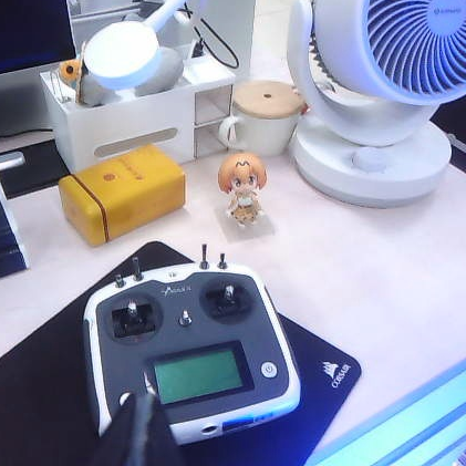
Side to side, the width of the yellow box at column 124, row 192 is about 4 inches.
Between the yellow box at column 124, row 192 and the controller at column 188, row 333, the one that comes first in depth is the controller.
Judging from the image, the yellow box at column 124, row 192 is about 6 inches long.
